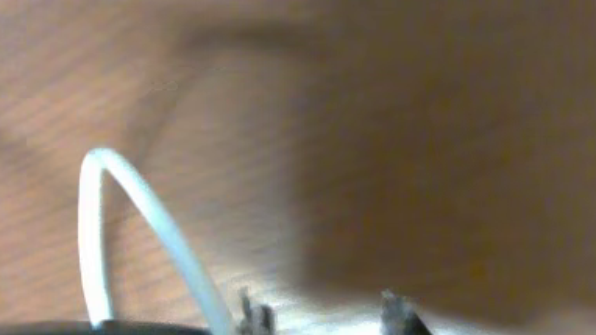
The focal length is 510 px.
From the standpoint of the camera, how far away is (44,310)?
0.467 ft

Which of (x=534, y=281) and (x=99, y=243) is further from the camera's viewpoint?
(x=99, y=243)

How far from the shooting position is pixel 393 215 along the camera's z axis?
0.114 meters

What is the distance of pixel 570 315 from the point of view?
0.106 metres

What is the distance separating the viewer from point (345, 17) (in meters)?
0.113

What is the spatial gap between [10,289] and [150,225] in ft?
0.163

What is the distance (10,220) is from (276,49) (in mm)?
89

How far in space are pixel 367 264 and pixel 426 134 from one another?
0.033m

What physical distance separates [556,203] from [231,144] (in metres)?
0.074

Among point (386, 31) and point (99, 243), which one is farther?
point (99, 243)

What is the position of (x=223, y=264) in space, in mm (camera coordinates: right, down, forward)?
(-18, 24, 126)

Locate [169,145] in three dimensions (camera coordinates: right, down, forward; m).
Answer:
(-0.032, -0.005, 0.127)

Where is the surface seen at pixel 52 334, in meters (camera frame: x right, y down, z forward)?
(-0.067, 0.046, 0.141)

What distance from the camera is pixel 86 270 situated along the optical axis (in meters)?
0.137

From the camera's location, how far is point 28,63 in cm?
13.6

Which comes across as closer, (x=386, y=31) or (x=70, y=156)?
(x=386, y=31)

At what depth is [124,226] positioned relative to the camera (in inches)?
5.23

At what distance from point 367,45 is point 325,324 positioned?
6.6 cm

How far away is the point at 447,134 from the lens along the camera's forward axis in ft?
0.357

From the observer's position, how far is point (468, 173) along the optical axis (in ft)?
0.356
